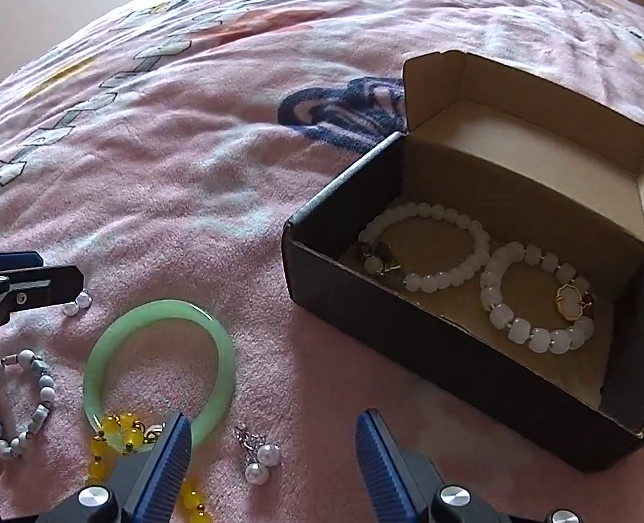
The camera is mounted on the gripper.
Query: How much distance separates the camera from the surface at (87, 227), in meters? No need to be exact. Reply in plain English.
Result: Roughly 0.22 metres.
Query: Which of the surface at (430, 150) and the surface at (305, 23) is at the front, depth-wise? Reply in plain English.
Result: Should be the surface at (430, 150).
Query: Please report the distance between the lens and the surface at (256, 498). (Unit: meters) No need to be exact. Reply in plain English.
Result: Looks like 0.12 metres.
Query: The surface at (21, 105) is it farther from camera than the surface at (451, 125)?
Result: Yes.
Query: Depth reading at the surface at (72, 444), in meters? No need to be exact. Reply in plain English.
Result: Approximately 0.14 metres.
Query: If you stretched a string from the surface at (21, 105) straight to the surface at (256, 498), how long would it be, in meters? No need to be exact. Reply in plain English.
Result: It's about 0.58 metres.
